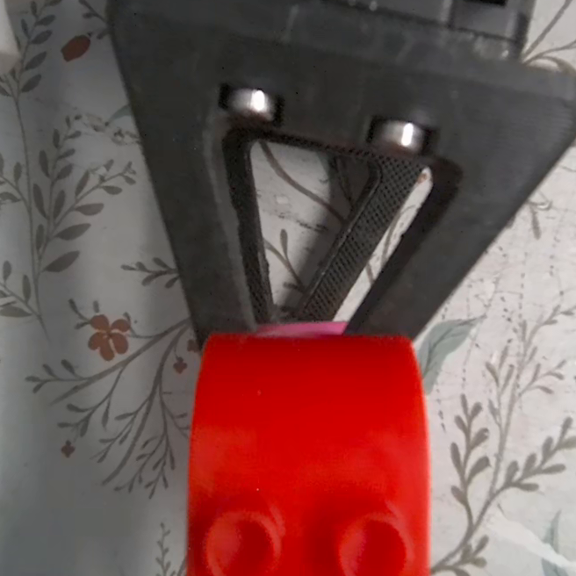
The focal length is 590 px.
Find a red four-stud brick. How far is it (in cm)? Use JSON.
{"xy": [305, 536], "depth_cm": 7.6}
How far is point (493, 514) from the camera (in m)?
0.170
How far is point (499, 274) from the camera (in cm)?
17.6
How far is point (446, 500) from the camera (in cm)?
17.1
